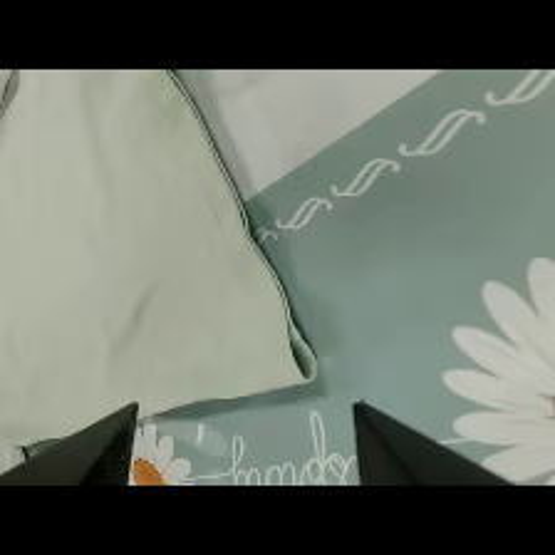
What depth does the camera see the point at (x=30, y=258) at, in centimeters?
Roughly 45.3 cm.
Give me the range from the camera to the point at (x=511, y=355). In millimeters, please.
Roughly 220 mm.
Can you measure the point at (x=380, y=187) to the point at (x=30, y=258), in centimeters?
Roughly 31.1 cm.
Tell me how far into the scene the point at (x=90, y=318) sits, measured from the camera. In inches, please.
Roughly 16.7 in.
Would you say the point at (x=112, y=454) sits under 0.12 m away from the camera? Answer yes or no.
No.
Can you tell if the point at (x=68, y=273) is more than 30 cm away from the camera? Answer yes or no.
Yes.
